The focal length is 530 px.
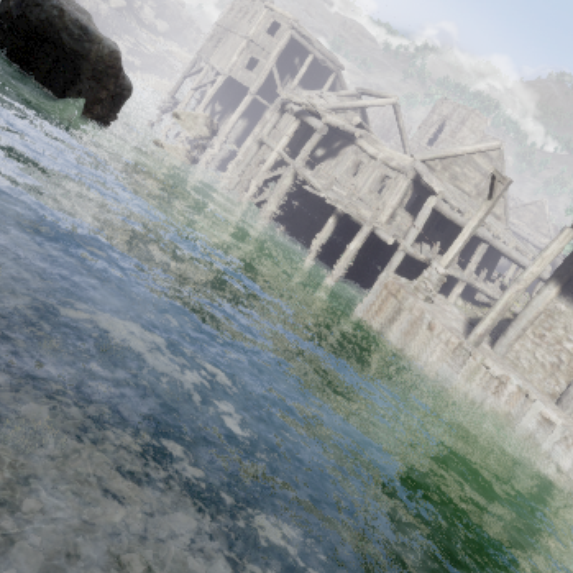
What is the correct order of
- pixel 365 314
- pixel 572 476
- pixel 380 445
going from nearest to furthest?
pixel 380 445, pixel 572 476, pixel 365 314

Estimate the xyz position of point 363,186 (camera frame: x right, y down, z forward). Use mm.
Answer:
(3800, -4839, 24680)

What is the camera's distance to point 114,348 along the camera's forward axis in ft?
23.7

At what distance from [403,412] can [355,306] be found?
21.8 feet

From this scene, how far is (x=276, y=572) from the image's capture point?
532cm

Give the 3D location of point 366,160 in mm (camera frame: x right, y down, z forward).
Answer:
(4028, -6213, 25077)

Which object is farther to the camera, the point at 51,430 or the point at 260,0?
the point at 260,0

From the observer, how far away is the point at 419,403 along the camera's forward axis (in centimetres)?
1279

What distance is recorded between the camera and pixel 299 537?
5.80m

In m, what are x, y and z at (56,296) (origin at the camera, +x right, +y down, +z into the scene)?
(-3.02, 0.11, 7.56)

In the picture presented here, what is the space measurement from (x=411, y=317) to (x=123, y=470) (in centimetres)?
1210

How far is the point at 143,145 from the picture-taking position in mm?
22666

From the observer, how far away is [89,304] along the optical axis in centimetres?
792

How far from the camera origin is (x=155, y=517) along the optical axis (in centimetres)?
504

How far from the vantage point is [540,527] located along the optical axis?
10.1m

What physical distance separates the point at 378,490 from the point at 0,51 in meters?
21.6

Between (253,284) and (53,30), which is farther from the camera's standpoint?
(53,30)

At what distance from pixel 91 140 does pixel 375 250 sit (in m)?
12.4

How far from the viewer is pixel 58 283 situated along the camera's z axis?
7922 mm

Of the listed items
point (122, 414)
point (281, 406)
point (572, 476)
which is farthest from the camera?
point (572, 476)

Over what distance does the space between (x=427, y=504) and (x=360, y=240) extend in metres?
13.0

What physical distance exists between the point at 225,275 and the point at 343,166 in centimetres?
1519

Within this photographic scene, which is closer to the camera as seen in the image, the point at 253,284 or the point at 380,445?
the point at 380,445
